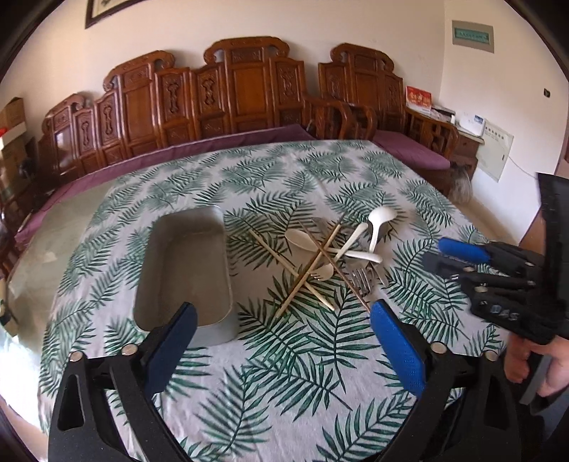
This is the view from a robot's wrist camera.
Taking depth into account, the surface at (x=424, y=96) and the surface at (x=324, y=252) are 184 cm apart.
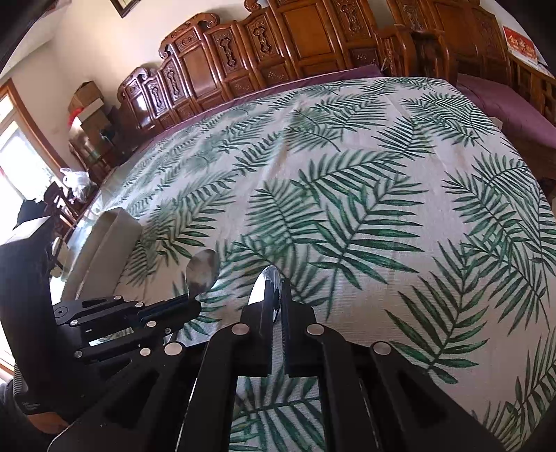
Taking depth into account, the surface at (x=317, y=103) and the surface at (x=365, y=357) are 40 cm apart.
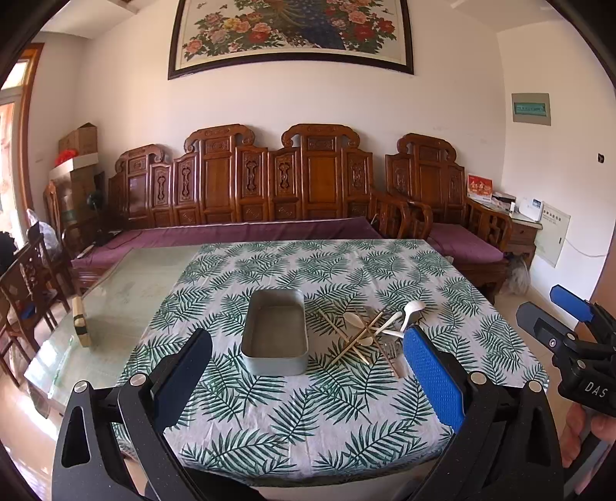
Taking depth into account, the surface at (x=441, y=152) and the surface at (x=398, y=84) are 61 cm apart.
